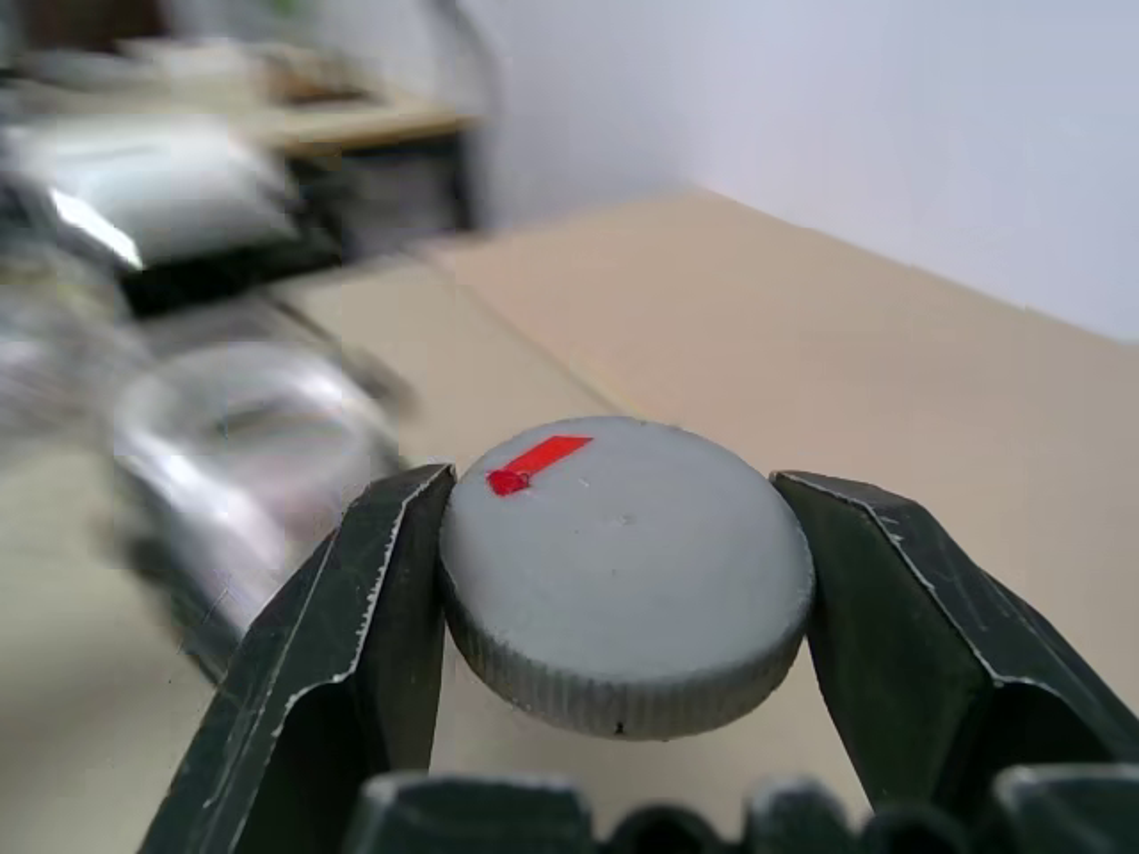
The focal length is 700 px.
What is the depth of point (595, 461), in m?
0.102
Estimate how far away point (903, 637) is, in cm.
6.7
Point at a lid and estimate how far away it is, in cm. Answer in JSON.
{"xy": [623, 572], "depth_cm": 8.3}
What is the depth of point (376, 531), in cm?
7.3
